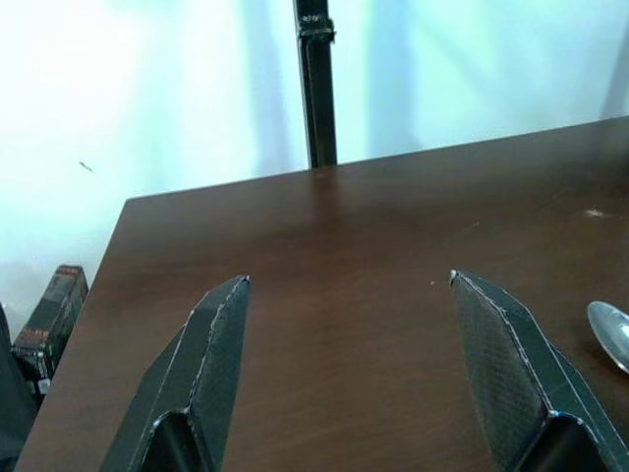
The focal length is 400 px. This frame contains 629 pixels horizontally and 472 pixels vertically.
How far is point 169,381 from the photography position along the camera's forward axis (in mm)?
71

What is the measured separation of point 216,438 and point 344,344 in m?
0.214

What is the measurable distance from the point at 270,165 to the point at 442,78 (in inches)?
17.12

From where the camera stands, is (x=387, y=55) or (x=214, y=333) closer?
(x=214, y=333)

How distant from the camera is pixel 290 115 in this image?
0.870 metres

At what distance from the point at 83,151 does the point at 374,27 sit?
0.653 meters

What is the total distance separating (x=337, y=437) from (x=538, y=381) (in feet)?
0.555

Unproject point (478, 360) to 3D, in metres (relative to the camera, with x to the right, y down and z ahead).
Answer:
(0.037, 0.029, 0.092)

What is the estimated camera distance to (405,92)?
0.903m

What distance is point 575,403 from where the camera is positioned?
66 millimetres

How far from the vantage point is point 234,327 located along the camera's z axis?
3.60 inches

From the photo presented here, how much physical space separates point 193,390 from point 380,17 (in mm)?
899

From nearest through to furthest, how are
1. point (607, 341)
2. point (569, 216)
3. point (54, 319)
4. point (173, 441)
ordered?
point (173, 441), point (607, 341), point (569, 216), point (54, 319)

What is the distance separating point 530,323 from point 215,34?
0.834 m

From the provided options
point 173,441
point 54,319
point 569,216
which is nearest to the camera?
point 173,441

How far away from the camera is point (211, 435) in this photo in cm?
7.3

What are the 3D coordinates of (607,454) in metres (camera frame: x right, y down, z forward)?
(0.048, 0.037, 0.066)

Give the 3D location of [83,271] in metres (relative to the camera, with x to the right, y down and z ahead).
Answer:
(-0.524, 0.086, 0.890)

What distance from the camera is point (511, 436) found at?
7.5 centimetres

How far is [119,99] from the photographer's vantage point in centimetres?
78.9

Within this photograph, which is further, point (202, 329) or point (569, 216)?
point (569, 216)

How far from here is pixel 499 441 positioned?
79mm

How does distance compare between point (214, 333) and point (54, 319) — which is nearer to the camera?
point (214, 333)
